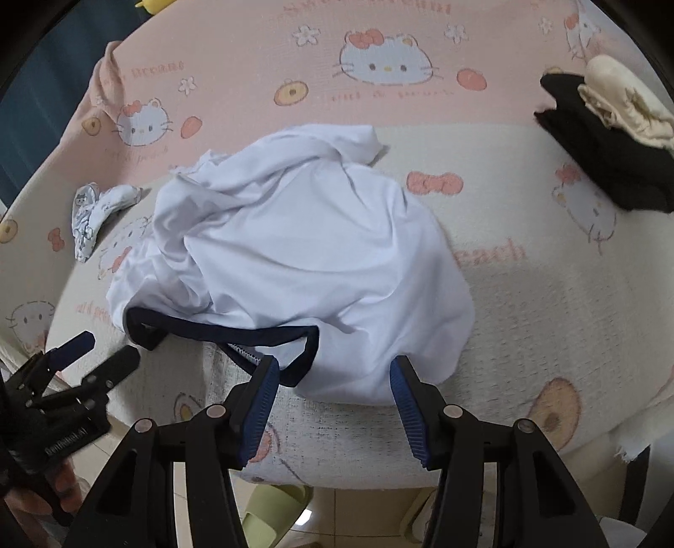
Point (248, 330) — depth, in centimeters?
Approximately 14.6 cm.
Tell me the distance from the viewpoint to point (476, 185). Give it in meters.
Estimated at 0.205 m.
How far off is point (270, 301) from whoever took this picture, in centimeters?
Its depth is about 14.3 cm.
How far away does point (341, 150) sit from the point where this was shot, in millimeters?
It's about 209 mm away.
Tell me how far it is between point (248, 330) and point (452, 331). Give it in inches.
roughly 4.6 in
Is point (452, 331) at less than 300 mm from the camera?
Yes
